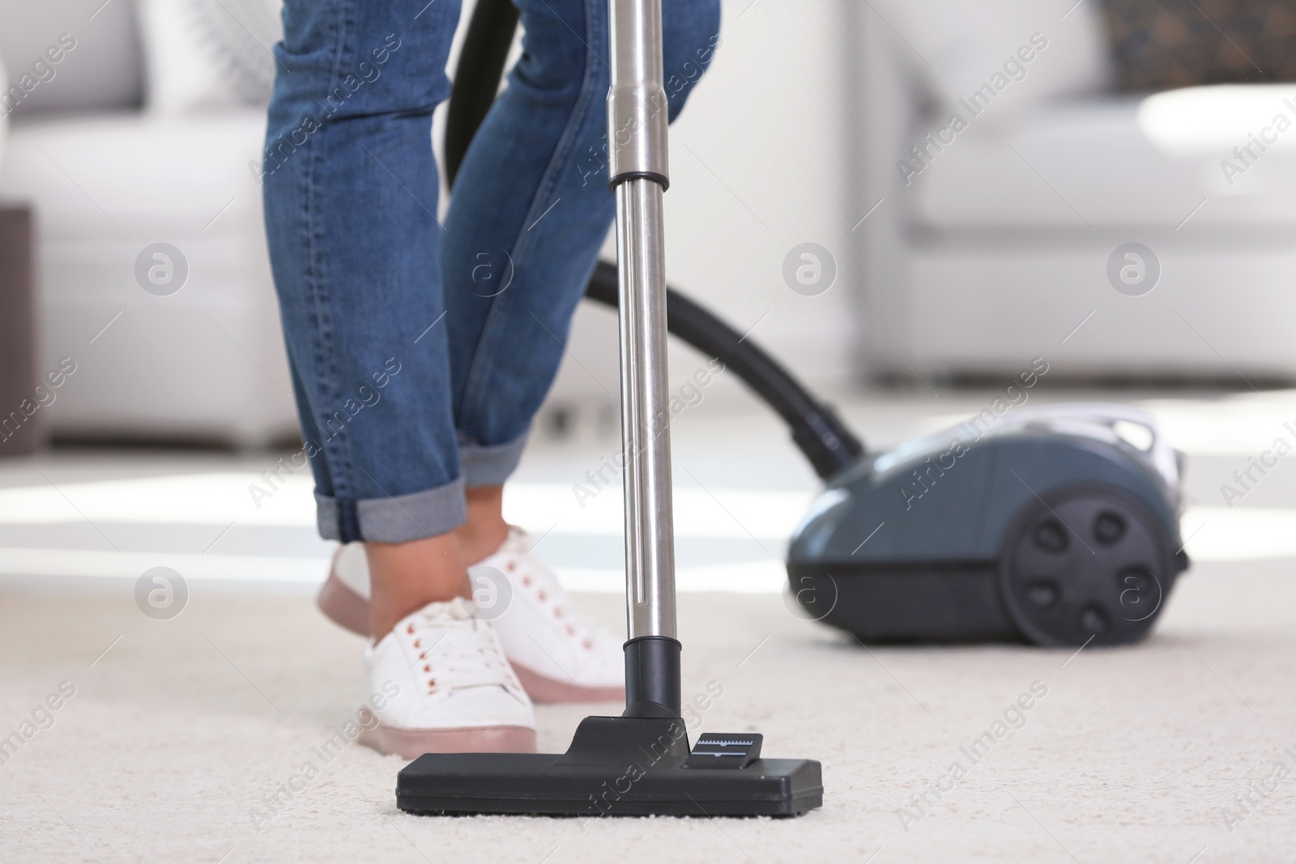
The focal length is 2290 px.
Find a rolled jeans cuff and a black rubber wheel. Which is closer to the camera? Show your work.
Rolled jeans cuff: at (393, 514), depth ≈ 152.5 cm
Black rubber wheel: at (1085, 569), depth ≈ 174.9 cm
Depths: 152.5 < 174.9
Answer: rolled jeans cuff
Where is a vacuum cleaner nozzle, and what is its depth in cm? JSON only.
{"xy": [619, 775], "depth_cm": 134.6}
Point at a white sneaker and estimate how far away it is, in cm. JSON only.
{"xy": [520, 626], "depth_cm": 167.8}
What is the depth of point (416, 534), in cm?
153.5
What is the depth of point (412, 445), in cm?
151.8
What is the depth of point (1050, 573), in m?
1.755
